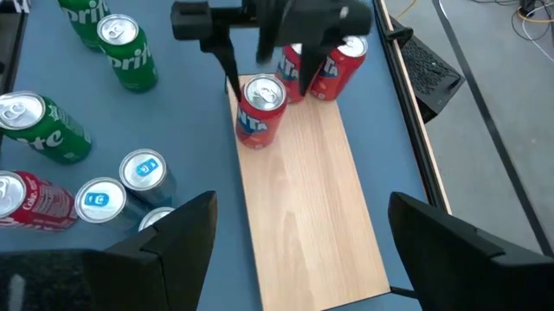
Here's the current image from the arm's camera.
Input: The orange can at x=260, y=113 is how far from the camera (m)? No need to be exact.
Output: Looks like 0.36 meters.
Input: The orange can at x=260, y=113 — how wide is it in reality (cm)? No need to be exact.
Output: Around 6 centimeters, I'd say.
